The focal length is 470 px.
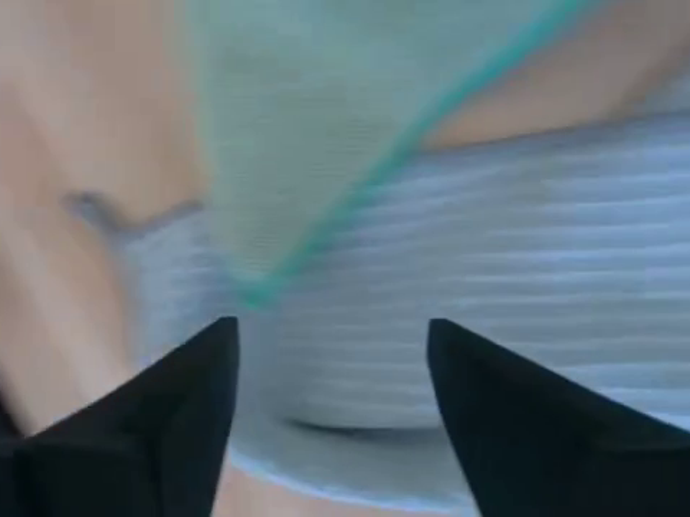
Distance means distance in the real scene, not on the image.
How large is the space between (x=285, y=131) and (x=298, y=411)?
0.336 feet

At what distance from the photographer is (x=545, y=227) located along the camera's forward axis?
0.472 ft

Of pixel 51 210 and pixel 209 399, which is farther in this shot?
pixel 51 210

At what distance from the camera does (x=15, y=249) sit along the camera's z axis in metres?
0.192

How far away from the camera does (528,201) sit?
0.477 ft

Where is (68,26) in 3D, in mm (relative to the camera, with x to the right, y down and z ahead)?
(-107, -90, 168)

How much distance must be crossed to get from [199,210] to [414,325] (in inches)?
3.53

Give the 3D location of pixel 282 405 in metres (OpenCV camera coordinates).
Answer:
(-0.024, 0.055, 0.174)

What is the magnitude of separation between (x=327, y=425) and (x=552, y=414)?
114 millimetres

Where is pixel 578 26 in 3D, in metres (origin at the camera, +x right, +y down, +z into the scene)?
(0.067, -0.067, 0.141)

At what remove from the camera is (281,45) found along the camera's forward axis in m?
0.156

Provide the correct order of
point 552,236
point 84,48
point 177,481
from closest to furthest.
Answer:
point 177,481 → point 552,236 → point 84,48

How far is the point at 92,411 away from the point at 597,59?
6.14 inches

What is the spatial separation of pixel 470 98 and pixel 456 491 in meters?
0.126

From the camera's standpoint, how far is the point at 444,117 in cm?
15.2

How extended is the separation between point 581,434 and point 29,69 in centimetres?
21.7

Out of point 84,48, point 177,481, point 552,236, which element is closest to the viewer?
point 177,481

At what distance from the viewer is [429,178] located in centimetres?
15.4

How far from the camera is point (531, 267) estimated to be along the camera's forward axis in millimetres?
146

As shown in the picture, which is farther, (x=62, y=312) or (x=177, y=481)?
(x=62, y=312)

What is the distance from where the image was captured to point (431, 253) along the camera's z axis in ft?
0.507

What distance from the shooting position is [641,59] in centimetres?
14.0

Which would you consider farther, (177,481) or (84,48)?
(84,48)
